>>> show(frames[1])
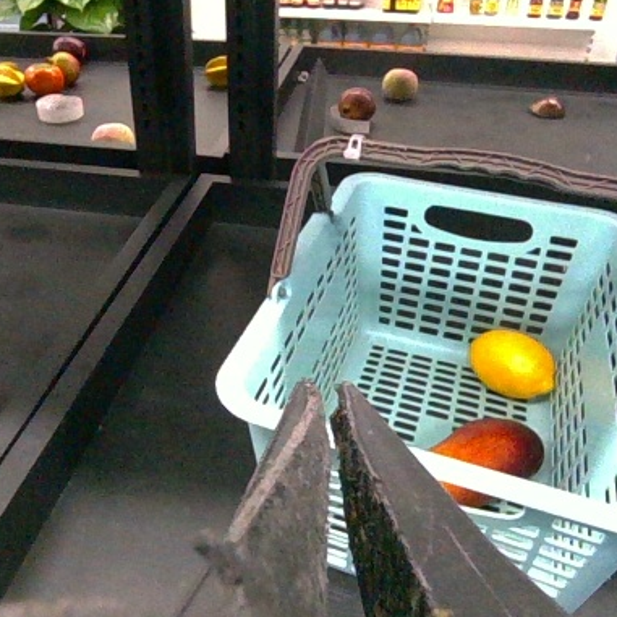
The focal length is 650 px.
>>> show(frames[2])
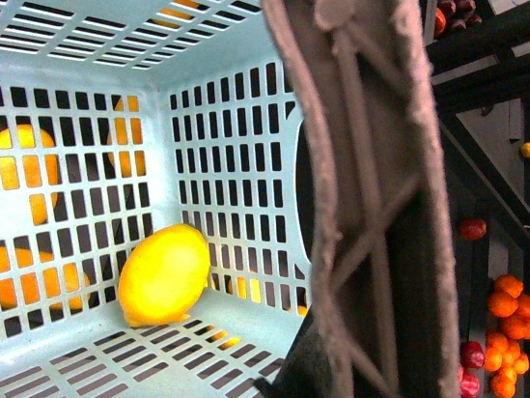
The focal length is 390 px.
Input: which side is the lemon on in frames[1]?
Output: right
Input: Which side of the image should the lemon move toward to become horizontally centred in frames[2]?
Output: right
